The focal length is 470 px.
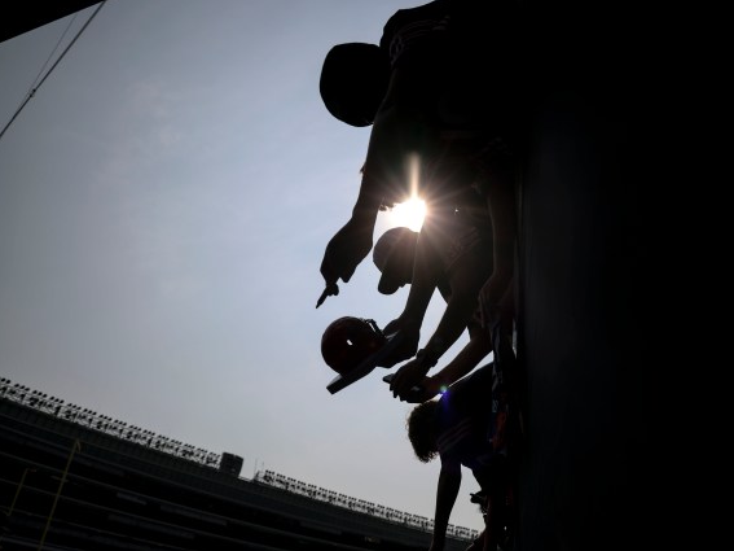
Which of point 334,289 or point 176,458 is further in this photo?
point 176,458

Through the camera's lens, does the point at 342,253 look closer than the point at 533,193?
No

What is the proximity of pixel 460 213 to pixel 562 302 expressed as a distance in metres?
1.76

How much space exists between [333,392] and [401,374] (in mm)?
506

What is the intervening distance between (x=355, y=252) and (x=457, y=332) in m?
0.67

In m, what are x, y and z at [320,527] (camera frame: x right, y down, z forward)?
(-3.77, 20.34, 38.04)

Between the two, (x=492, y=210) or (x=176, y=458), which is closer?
(x=492, y=210)

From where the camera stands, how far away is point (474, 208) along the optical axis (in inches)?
81.8

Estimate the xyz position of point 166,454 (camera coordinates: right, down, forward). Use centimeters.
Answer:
(-1563, 1392, 3682)

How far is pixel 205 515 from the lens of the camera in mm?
33778

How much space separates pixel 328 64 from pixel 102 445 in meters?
39.2

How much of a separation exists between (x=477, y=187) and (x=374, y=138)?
0.53 m

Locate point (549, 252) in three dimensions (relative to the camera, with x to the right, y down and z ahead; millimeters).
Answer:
(286, -36, 728)

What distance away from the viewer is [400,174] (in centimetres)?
169

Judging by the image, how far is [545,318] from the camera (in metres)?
0.74

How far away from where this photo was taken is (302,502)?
131 feet

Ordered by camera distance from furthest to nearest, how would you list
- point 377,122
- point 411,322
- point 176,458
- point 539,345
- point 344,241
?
point 176,458 → point 411,322 → point 344,241 → point 377,122 → point 539,345

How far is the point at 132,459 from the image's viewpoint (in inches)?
1315

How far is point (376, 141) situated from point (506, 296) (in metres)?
0.67

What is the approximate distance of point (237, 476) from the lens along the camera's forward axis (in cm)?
3908

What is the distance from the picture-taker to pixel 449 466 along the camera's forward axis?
2.74 metres

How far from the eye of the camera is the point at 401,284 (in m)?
3.20

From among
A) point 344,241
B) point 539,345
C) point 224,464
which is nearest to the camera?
point 539,345
